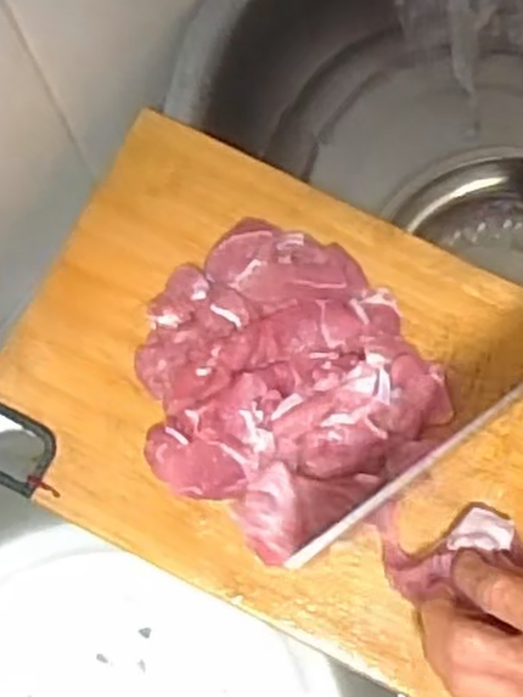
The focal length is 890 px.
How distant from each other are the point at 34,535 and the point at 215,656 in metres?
0.14

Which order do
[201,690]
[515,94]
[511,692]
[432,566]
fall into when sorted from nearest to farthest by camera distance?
[511,692], [432,566], [201,690], [515,94]

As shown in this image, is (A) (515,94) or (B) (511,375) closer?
(B) (511,375)

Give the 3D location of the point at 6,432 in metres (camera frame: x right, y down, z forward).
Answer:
(-0.146, 0.048, 0.512)

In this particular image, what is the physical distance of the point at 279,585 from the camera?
464 millimetres

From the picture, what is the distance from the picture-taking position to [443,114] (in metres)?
0.65

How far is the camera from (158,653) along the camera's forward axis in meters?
0.57

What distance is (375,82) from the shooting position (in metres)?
0.66

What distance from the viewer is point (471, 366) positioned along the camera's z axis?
19.26 inches

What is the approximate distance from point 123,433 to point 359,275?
15.5cm

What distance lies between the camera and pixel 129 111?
1.902 ft

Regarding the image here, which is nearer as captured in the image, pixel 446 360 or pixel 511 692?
pixel 511 692

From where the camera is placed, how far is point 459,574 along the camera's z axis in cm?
42.4

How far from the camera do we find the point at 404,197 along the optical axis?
611mm

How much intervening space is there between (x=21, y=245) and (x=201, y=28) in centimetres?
17.2

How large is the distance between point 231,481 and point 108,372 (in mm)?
95

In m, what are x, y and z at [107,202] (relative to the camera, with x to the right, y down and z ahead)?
(-0.086, -0.082, 0.507)

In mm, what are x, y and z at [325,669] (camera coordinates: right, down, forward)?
(41, 206, 563)

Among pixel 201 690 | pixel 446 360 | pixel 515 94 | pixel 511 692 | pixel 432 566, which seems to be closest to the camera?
pixel 511 692

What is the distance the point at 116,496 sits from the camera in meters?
0.47

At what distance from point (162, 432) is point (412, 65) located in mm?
356

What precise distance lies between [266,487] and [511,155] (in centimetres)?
30.0

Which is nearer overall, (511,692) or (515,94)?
(511,692)
